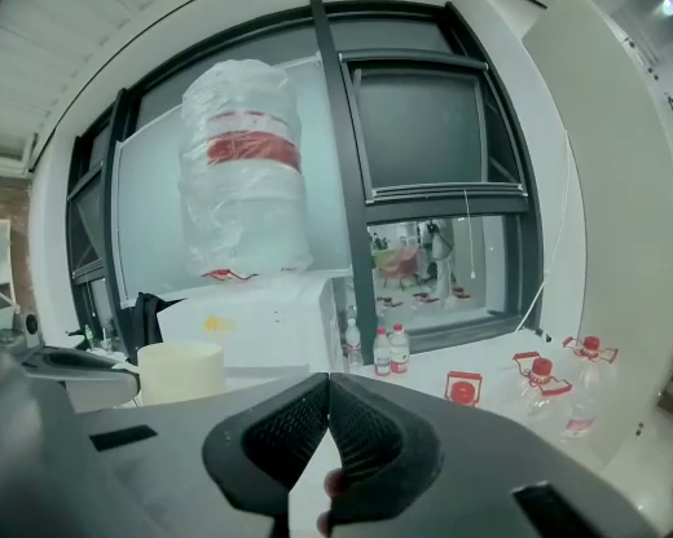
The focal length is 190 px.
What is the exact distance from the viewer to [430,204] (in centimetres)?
73.0

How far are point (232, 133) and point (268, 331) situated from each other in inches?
11.93

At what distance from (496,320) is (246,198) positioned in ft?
4.00

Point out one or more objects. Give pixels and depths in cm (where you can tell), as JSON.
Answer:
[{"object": "dispenser", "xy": [258, 322], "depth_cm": 23.7}, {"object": "cup", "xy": [180, 370]}]

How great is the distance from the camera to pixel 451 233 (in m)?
0.90

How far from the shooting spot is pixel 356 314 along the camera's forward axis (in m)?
0.79

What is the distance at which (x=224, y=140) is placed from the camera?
0.25m

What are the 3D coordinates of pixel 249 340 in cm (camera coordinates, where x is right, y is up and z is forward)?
(-11.8, -9.6, 23.9)

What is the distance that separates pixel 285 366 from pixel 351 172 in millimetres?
713

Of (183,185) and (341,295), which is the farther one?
(341,295)

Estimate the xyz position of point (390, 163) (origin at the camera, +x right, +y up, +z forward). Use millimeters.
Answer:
(235, 464, 797)

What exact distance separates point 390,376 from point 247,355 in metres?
0.58

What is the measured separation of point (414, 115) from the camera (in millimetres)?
770

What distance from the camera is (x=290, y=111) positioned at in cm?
31.4

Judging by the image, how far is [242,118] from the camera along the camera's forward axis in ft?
0.84

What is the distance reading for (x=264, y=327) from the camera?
0.779 feet

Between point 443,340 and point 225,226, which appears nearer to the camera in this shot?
point 225,226

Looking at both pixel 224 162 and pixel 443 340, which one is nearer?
pixel 224 162
